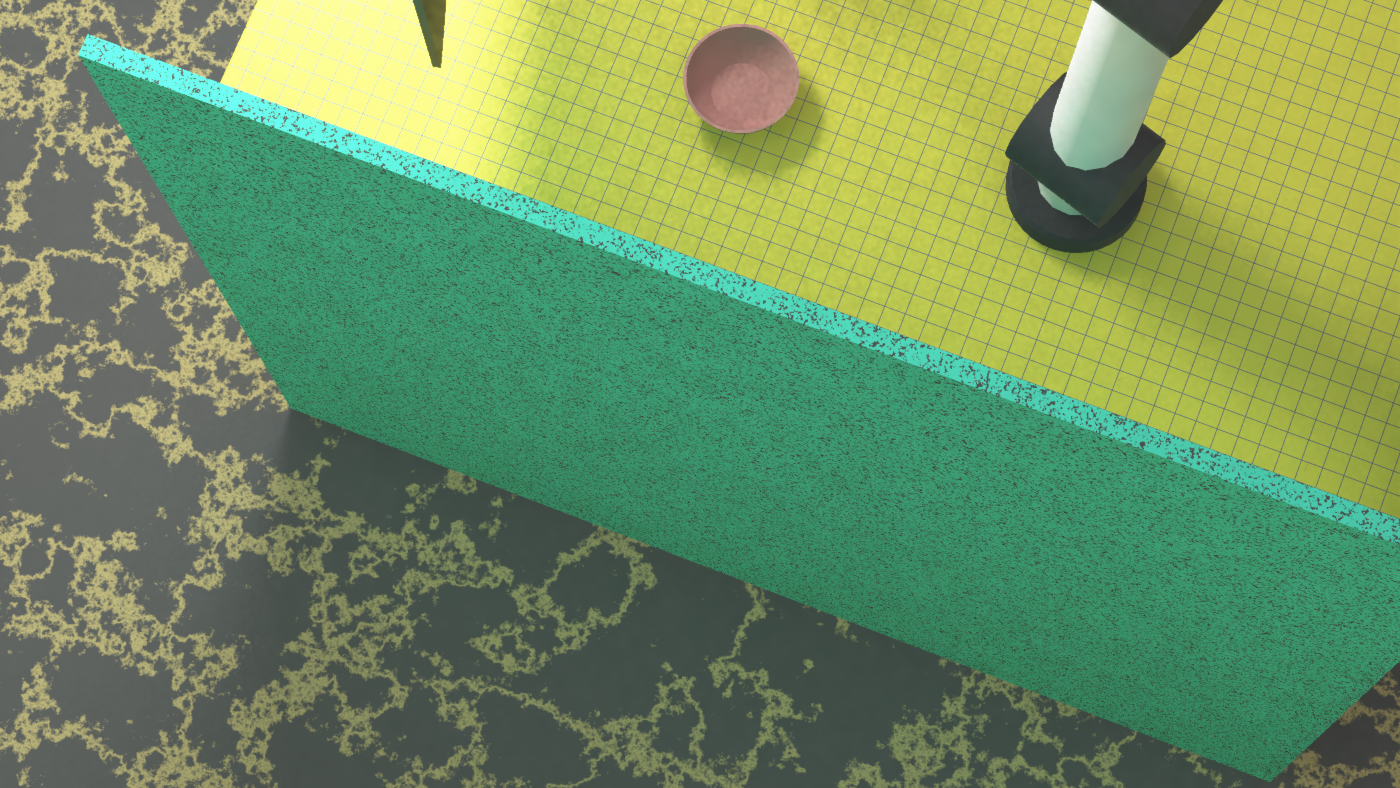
**How much more distant than the bowl at (741, 78) is point (69, 718)?**
Approximately 2.3ft

**Depth of point (1031, 208) from the viewer?**
Approximately 9.7ft

**How far is point (769, 109) from me, looking through this camera?**
Approximately 9.9ft

**Point (453, 272) is how far from the camera?**
Approximately 9.5ft

**Give the depth of point (1215, 27) relative to the camera.**
Approximately 10.0ft

**What's the z-distance of point (1110, 201) from the camera?**
Approximately 9.3ft

**Find the depth of point (1139, 208).**
Approximately 9.7ft

**If you stretched a string from point (69, 718) straight to the bowl at (741, 78), how long would it be?**
Approximately 4.1ft

